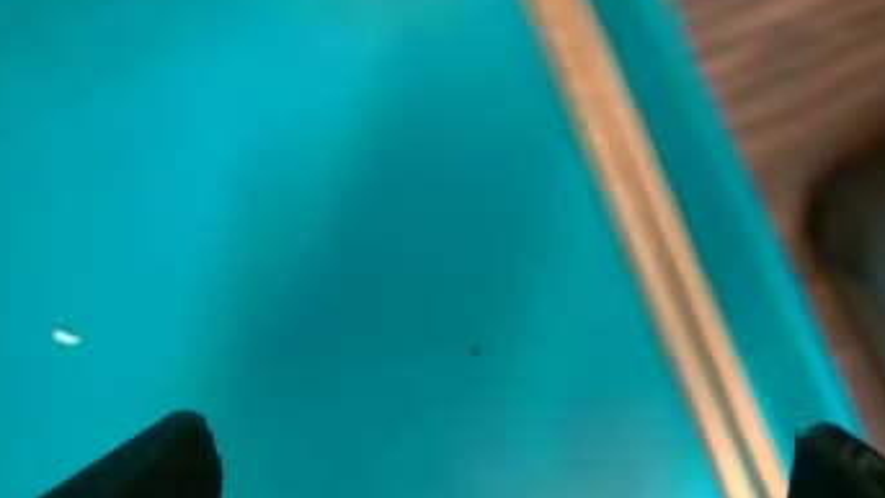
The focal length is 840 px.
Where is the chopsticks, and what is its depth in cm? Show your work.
Position in the image: (630, 187)
Opposite edges: (632, 267), (692, 243)
Span in the image = sqrt((692 - 632)^2 + (267 - 243)^2) = 65 px
Actual span ≈ 1.6 cm
Depth = focal length * actual span / span in the image = 840 * 1.6 / 65 = 20.7 cm
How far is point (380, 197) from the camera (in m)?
0.204
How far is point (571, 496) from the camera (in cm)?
21.6
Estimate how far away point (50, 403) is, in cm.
20.2
